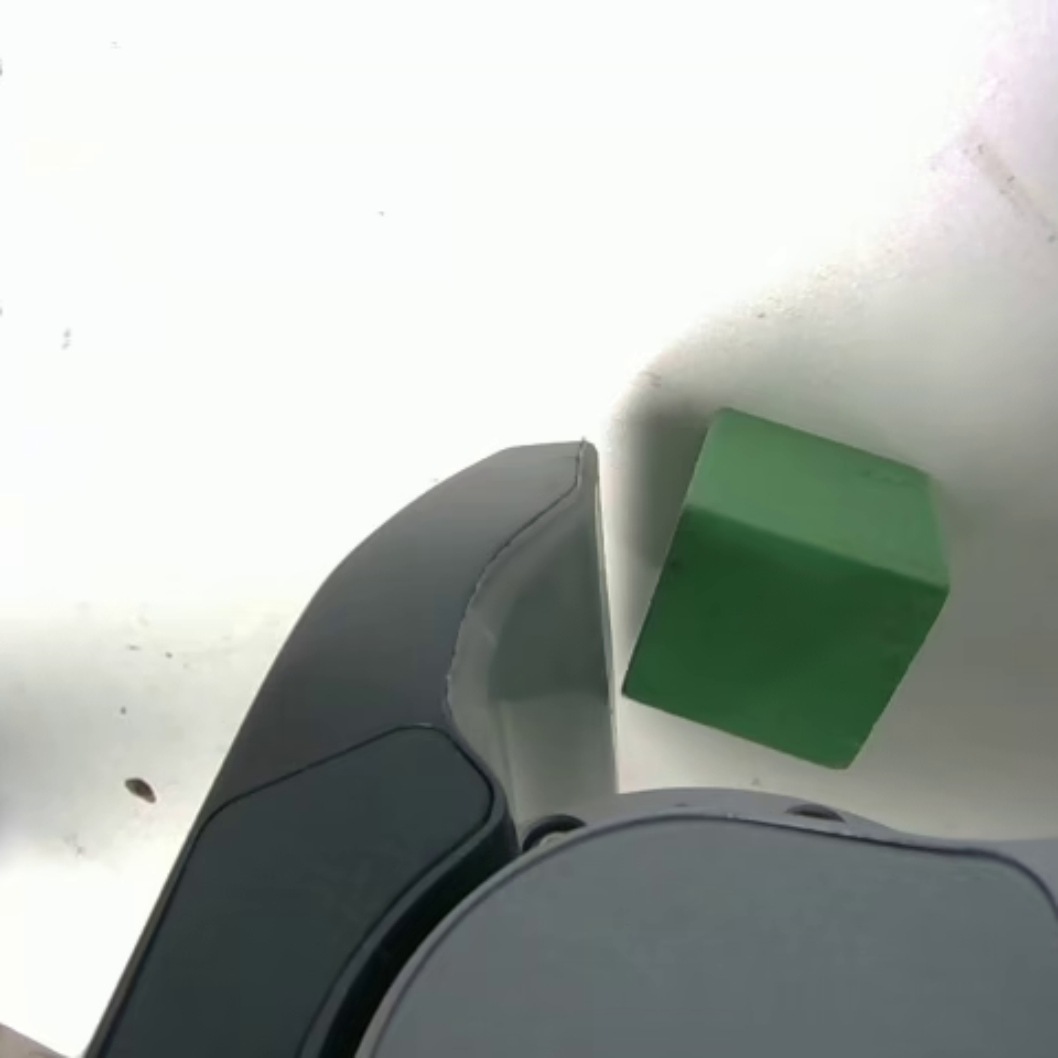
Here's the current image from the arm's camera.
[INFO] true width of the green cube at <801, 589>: 4 centimetres.
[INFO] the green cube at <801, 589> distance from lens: 13 centimetres.
